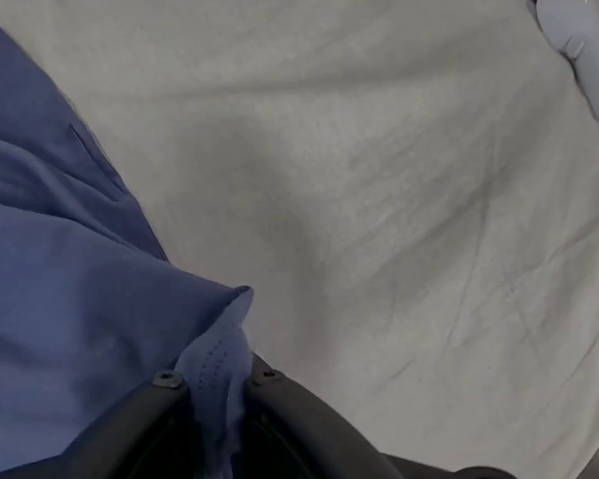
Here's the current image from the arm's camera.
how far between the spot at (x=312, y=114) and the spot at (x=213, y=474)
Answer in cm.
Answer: 15.9 centimeters.
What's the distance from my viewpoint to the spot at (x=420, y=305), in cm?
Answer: 15.4 centimeters.
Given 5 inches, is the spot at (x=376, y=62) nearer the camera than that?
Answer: No.
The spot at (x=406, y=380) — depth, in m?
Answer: 0.145 meters.
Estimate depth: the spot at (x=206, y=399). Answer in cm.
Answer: 8.8 centimeters.
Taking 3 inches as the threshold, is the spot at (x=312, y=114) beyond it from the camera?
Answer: Yes.
